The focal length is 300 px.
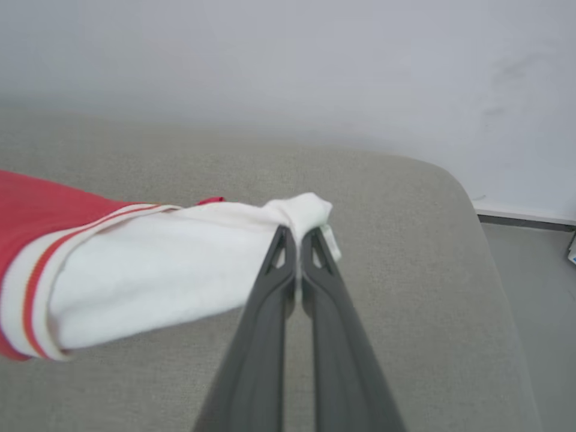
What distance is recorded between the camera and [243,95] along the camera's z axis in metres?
0.576

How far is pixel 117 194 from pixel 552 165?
0.914 m

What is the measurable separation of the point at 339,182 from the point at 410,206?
0.105 m

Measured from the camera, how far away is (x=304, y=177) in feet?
1.371

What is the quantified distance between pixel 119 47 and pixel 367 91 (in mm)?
457

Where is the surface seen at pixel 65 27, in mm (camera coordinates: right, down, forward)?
(-380, -322, 488)

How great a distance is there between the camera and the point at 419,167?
465 millimetres

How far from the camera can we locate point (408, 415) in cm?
27.4

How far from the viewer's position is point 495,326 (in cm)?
33.2

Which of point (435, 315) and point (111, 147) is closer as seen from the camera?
point (435, 315)

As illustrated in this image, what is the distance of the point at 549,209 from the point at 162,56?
104.6 cm

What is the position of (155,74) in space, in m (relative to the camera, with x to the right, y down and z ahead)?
(-0.251, -0.268, 0.552)

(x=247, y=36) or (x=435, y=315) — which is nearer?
(x=435, y=315)

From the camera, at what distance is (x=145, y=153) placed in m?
0.412

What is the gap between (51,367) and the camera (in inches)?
10.45

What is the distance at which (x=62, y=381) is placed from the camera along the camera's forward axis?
262mm

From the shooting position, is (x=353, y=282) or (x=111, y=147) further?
(x=111, y=147)

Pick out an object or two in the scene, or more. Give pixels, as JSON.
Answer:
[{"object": "grey floor", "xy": [559, 348]}]
